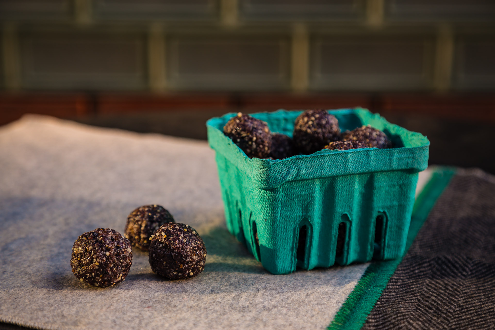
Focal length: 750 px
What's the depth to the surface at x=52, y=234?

516 mm

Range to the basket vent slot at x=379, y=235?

474 mm

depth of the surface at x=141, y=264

467 mm

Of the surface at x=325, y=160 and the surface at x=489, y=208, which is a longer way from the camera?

the surface at x=489, y=208

